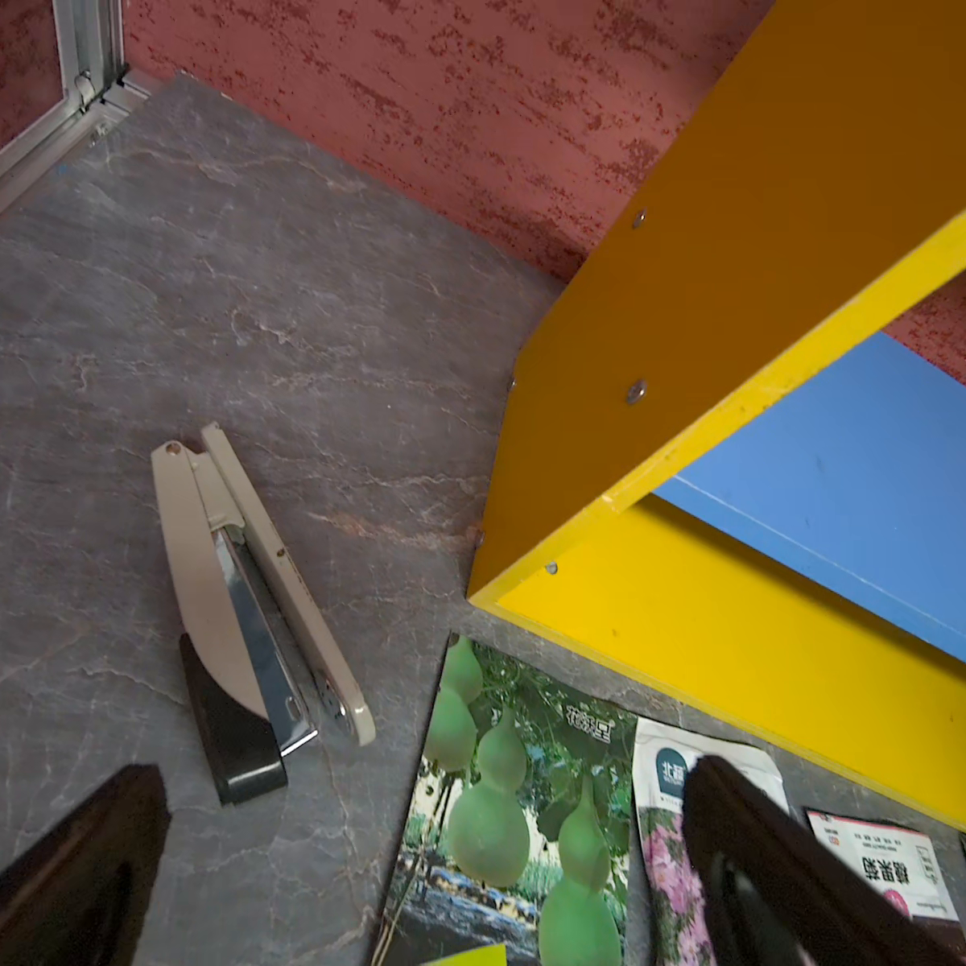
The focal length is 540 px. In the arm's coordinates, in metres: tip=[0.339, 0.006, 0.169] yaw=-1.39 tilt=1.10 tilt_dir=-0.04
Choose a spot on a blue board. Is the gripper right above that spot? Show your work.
Blue board: pixel (887, 485)
Spot straight below the gripper: (271, 829)
Gap right in the picture ≈ 0.229 m
Gap up in the picture ≈ 0.121 m
Picture right, in the arm's axes = (cos(yaw), sin(yaw)) = (cos(-1.39), sin(-1.39)) = (0.180, -0.984)
Picture up, in the arm's axes = (-sin(yaw), cos(yaw)) = (0.984, 0.180)
Move = gap right · picture right + gap up · picture up = 0.229 · (0.180, -0.984) + 0.121 · (0.984, 0.180) = (0.160, -0.204) m
Goal = tip + move = (0.339, 0.006) + (0.160, -0.204) = (0.499, -0.198) m
Distance to move = √(0.160² + (-0.204)²) = 0.259 m
Lined up (within 0.02 m)? 0.259 ≥ 0.02, so no
